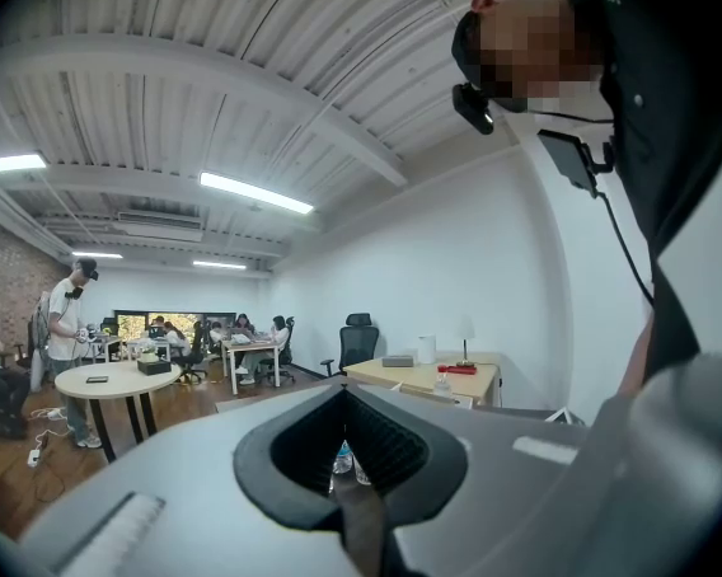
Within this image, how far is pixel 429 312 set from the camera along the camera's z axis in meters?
1.928

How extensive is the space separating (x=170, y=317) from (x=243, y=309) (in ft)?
5.696

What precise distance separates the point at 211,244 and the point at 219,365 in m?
2.499

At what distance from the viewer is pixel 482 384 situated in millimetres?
865

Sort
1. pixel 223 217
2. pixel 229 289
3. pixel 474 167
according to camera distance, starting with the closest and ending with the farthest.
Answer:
1. pixel 474 167
2. pixel 223 217
3. pixel 229 289

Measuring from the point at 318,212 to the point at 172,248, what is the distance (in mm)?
3522

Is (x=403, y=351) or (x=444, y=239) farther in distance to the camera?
(x=403, y=351)

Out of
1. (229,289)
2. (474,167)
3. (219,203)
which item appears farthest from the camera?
(229,289)

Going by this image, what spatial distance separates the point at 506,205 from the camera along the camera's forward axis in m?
1.439

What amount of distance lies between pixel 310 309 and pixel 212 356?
2.497 metres

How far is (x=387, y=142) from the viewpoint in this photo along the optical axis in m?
1.775

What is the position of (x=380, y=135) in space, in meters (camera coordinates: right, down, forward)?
(0.222, -1.565, 1.673)

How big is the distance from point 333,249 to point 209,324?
11.429 ft

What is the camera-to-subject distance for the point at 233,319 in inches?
162.32

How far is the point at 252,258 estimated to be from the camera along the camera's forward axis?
4.608m

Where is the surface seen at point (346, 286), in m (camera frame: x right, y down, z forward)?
(-0.212, -0.029, 2.763)

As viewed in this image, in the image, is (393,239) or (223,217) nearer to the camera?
(393,239)

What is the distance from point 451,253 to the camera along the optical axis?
179.4 cm

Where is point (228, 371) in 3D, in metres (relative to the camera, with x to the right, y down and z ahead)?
(-2.467, 1.563, 2.939)

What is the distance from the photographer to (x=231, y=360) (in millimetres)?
2235

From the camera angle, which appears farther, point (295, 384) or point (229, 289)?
point (229, 289)

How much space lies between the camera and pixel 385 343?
227.3cm

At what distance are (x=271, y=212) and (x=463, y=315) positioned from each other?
2.738 meters
